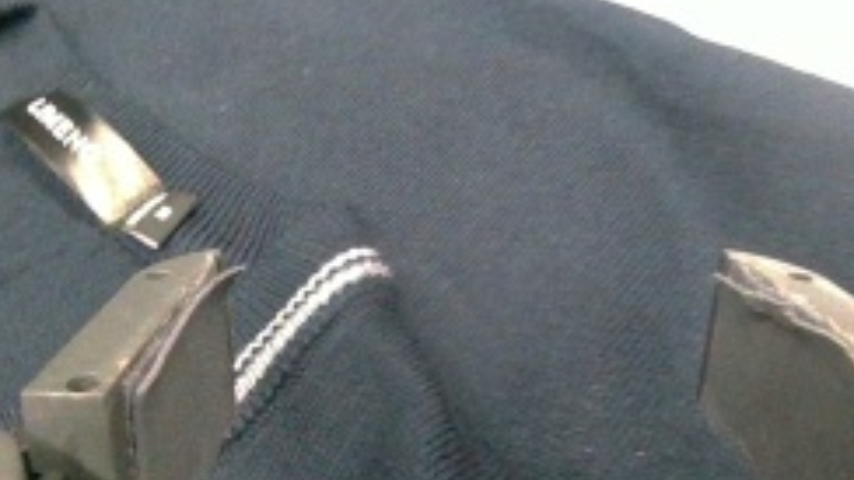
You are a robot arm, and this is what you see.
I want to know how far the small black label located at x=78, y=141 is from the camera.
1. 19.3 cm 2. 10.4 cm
1
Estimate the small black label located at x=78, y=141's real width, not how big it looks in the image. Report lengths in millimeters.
17 mm
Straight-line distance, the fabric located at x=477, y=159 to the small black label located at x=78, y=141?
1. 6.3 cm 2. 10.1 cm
2
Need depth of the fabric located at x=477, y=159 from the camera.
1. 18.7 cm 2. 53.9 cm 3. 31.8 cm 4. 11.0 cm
1
